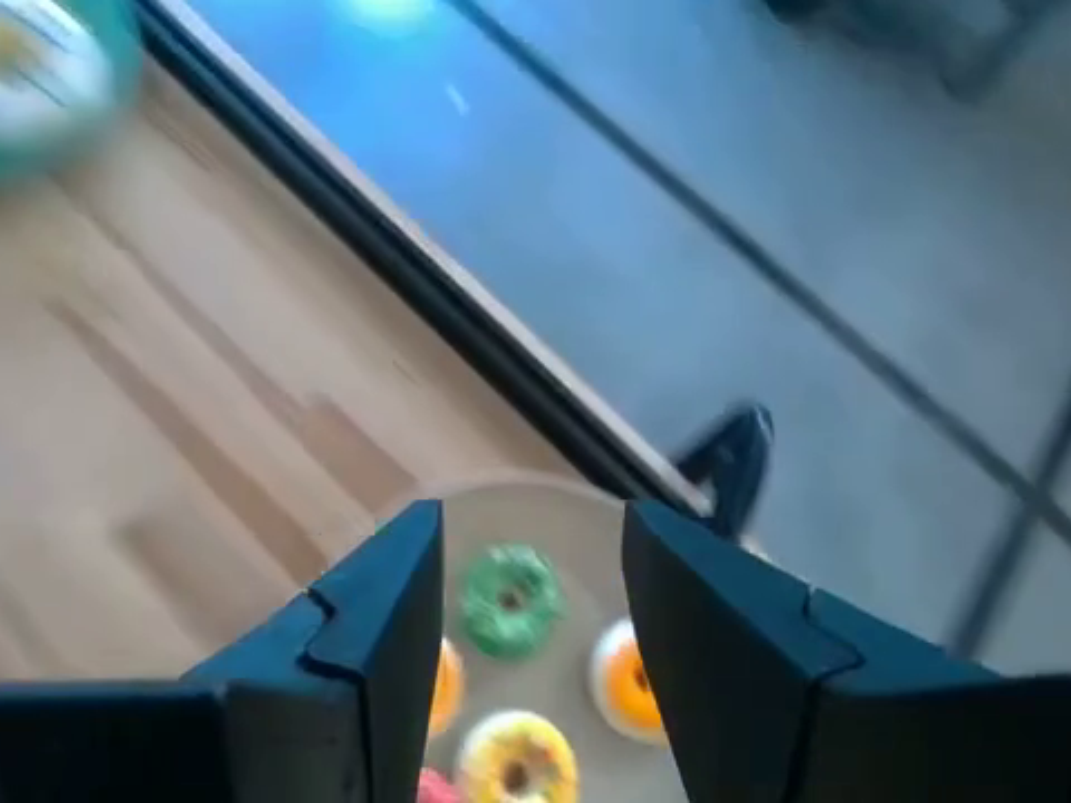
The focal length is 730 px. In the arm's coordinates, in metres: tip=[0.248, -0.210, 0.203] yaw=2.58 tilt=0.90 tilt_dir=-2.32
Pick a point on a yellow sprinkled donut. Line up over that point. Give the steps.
Yellow sprinkled donut: at (516, 768)
Spot straight below the gripper: (384, 707)
Error right in the picture ~ 0.054 m
Error up in the picture ~ -0.022 m
Picture right, in the arm's axes = (cos(yaw), sin(yaw)) = (cos(2.58), sin(2.58)) = (-0.846, 0.533)
Picture up, in the arm's axes = (-sin(yaw), cos(yaw)) = (-0.533, -0.846)
Move = error right * picture right + error up * picture up = 0.054 * (-0.846, 0.533) + (-0.022) * (-0.533, -0.846) = (-0.034, 0.047) m
New position = tip + move = (0.248, -0.210) + (-0.034, 0.047) = (0.214, -0.163) m
Length of the move = sqrt((-0.034)**2 + 0.047**2) = 0.058 m
Lined up before the move (within 0.02 m)? 0.058 >= 0.02, so no
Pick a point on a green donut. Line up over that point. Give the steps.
Green donut: at (512, 601)
Spot straight below the gripper: (384, 707)
Error right in the picture ~ 0.052 m
Error up in the picture ~ 0.045 m
Picture right, in the arm's axes = (cos(yaw), sin(yaw)) = (cos(2.58), sin(2.58)) = (-0.846, 0.533)
Picture up, in the arm's axes = (-sin(yaw), cos(yaw)) = (-0.533, -0.846)
Move = error right * picture right + error up * picture up = 0.052 * (-0.846, 0.533) + 0.045 * (-0.533, -0.846) = (-0.068, -0.010) m
New position = tip + move = (0.248, -0.210) + (-0.068, -0.010) = (0.180, -0.220) m
Length of the move = sqrt((-0.068)**2 + (-0.010)**2) = 0.069 m
Lined up before the move (within 0.02 m)? 0.069 >= 0.02, so no
